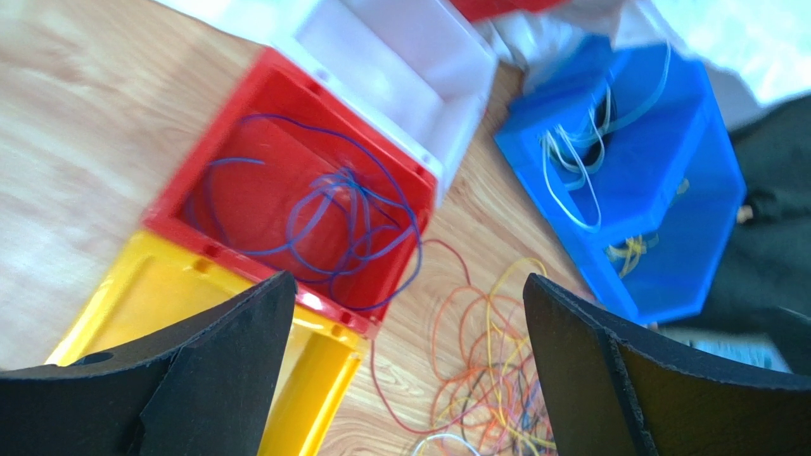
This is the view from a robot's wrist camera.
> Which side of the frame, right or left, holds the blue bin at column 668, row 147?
right
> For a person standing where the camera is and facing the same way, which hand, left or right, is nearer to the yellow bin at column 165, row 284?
left
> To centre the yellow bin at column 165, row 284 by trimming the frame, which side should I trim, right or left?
right
